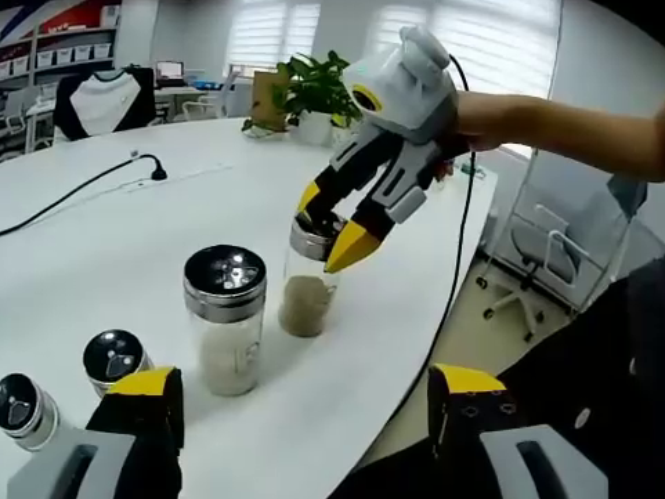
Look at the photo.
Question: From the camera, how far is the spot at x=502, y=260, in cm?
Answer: Roughly 206.7 cm from the viewpoint.

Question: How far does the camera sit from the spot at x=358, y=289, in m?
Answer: Looks like 0.378 m.

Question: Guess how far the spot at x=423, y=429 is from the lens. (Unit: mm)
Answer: Around 949 mm.

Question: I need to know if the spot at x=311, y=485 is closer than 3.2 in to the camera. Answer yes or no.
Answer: No

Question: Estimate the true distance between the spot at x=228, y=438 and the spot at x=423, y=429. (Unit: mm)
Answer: Roughly 1050 mm.

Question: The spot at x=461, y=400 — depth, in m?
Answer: 0.088 m.

